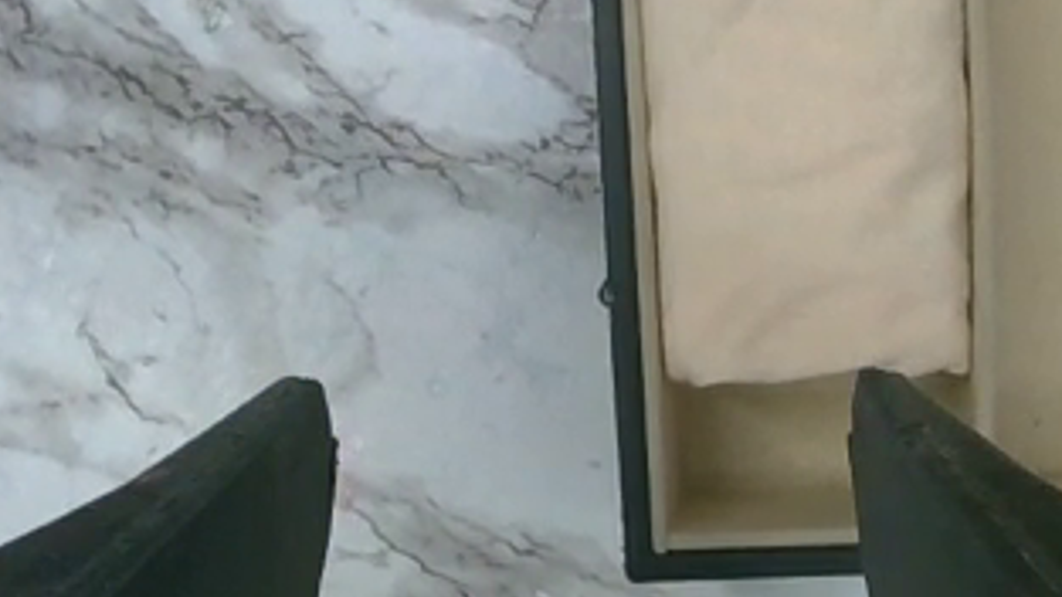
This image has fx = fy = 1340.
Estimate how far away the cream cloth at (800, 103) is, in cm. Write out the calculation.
Physical size: about 5.6 cm
Edge pixels: (650, 111), (965, 96)
Size in pixels = sqrt((965 - 650)^2 + (111 - 96)^2) = 315 px
Distance from the camera = focal length * physical size / size in pixels = 1340 * 5.6 / 315 = 23.8 cm
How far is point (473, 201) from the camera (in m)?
0.297
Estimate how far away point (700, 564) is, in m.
0.241
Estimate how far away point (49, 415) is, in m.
0.308
